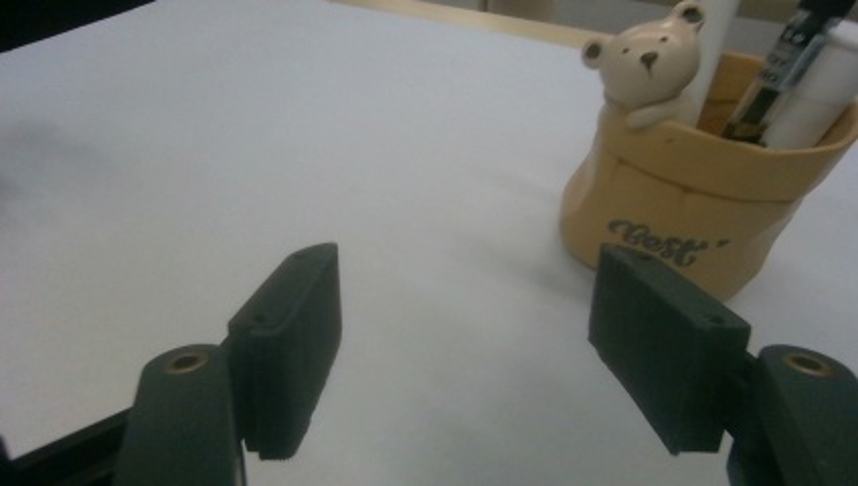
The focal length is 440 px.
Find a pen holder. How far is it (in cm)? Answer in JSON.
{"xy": [676, 193], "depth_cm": 14.9}
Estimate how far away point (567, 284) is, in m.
0.20
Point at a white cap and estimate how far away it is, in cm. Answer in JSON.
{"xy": [824, 94], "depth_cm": 13.2}
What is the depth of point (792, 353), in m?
0.07
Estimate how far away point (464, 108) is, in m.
0.31
